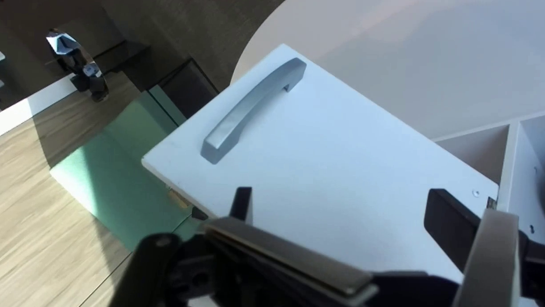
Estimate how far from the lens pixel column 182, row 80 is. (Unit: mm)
1910 mm
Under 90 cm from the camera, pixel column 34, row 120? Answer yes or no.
no
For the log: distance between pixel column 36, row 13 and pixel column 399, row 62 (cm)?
280.6 cm
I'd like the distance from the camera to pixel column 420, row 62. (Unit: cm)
42.9 cm
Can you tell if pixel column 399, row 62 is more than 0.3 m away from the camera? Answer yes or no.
yes
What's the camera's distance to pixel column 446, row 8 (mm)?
374 mm
